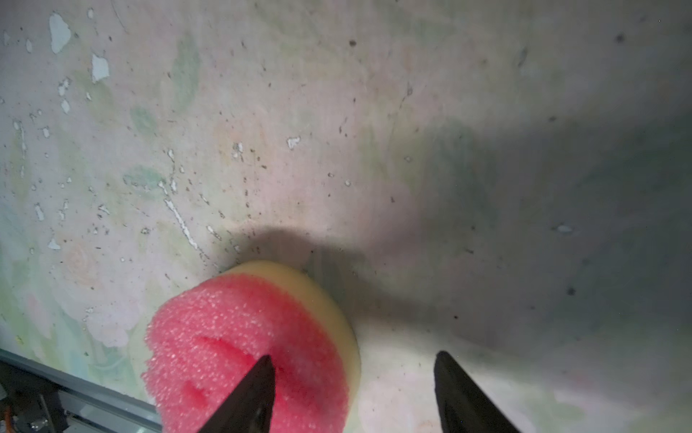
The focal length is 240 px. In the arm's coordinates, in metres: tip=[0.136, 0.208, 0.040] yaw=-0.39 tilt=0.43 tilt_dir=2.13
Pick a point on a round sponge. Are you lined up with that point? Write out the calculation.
Round sponge: pixel (240, 337)
Going straight down, the gripper lands at: (369, 323)
Gap right in the image ≈ -0.043 m
Gap up in the image ≈ 0.008 m (measured parallel to the ground, though from here the point appears below the landing spot)
Image right, in the arm's axes = (cos(yaw), sin(yaw)) = (cos(-0.39), sin(-0.39)) = (0.925, -0.380)
Image up, in the arm's axes = (-sin(yaw), cos(yaw)) = (0.380, 0.925)
Move = gap right × image right + gap up × image up = -0.043 × (0.925, -0.380) + 0.008 × (0.380, 0.925) = (-0.037, 0.024) m
Target = tip + move = (0.136, 0.208) + (-0.037, 0.024) = (0.099, 0.232) m
Distance to move = √((-0.037)² + 0.024²) = 0.044 m
Lined up (within 0.02 m)? 0.044 ≥ 0.02, so no
